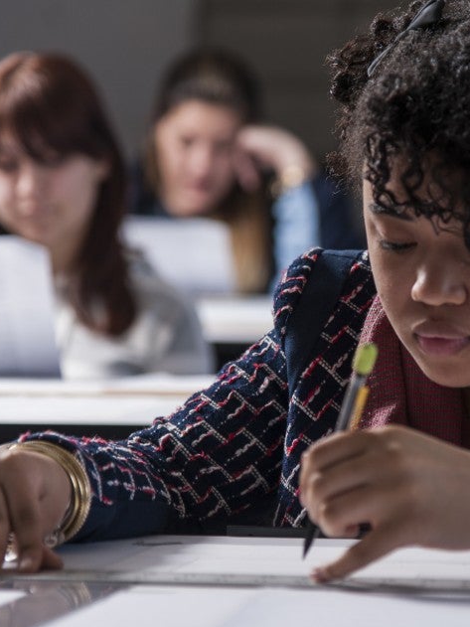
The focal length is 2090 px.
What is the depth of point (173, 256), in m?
5.169
